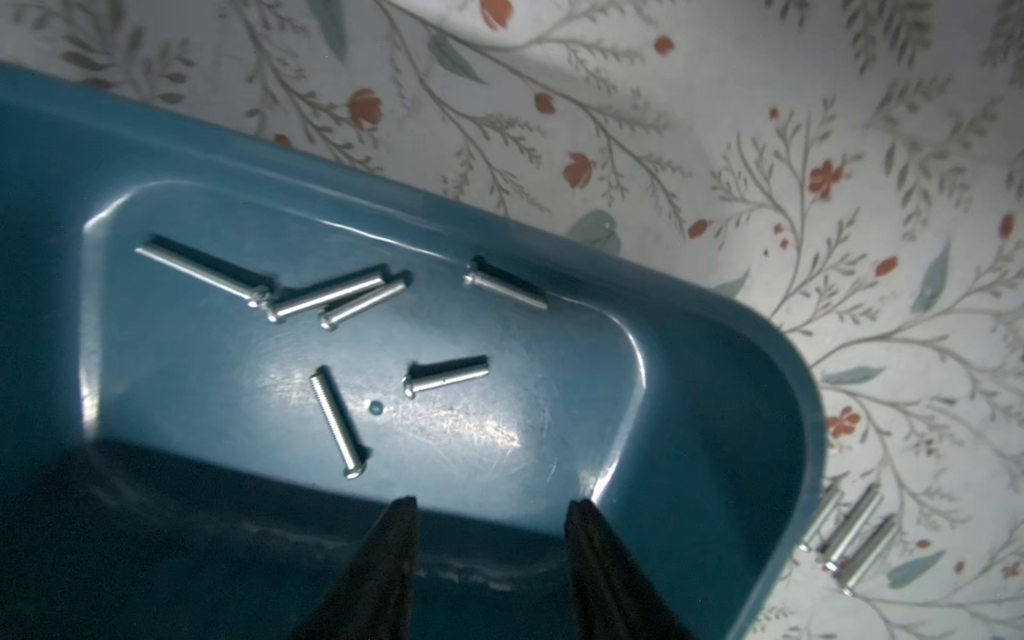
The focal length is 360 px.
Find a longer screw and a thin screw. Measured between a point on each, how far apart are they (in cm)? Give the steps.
Longer screw: at (318, 298), depth ≈ 13.6 cm
Thin screw: at (328, 401), depth ≈ 14.7 cm
Offset across the image ≈ 3.9 cm
Depth offset = 14.7 − 13.6 = 1.1 cm
Distance = √(offset across the image² + depth offset²) = √(3.9² + 1.1²) = 4.1 cm
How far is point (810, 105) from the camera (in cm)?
13.4
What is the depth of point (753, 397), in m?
0.11
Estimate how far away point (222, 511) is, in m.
0.15
